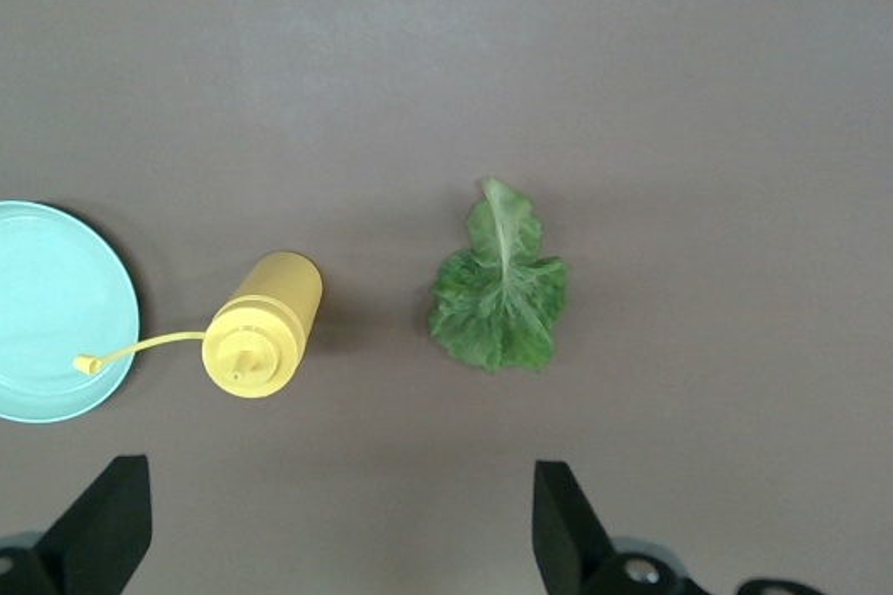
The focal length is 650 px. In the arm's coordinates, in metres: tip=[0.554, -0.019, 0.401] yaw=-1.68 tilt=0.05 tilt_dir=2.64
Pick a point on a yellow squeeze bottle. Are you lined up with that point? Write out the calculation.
Yellow squeeze bottle: pixel (258, 336)
Going straight down, the gripper lands at: (384, 228)
Error right in the picture ~ -0.074 m
Error up in the picture ~ -0.040 m
Picture right, in the arm's axes = (cos(yaw), sin(yaw)) = (cos(-1.68), sin(-1.68)) = (-0.109, -0.994)
Picture up, in the arm's axes = (-sin(yaw), cos(yaw)) = (0.994, -0.109)
Move = error right * picture right + error up * picture up = -0.074 * (-0.109, -0.994) + (-0.040) * (0.994, -0.109) = (-0.032, 0.078) m
New position = tip + move = (0.554, -0.019) + (-0.032, 0.078) = (0.522, 0.059) m
Length of the move = sqrt((-0.032)**2 + 0.078**2) = 0.084 m
Lined up (within 0.02 m)? 0.084 >= 0.02, so no
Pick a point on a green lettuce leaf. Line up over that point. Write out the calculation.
Green lettuce leaf: pixel (501, 297)
Going straight down, the gripper lands at: (384, 228)
Error right in the picture ~ 0.099 m
Error up in the picture ~ -0.058 m
Picture right, in the arm's axes = (cos(yaw), sin(yaw)) = (cos(-1.68), sin(-1.68)) = (-0.109, -0.994)
Picture up, in the arm's axes = (-sin(yaw), cos(yaw)) = (0.994, -0.109)
Move = error right * picture right + error up * picture up = 0.099 * (-0.109, -0.994) + (-0.058) * (0.994, -0.109) = (-0.068, -0.092) m
New position = tip + move = (0.554, -0.019) + (-0.068, -0.092) = (0.486, -0.111) m
Length of the move = sqrt((-0.068)**2 + (-0.092)**2) = 0.114 m
Lined up before the move (within 0.02 m)? 0.114 >= 0.02, so no
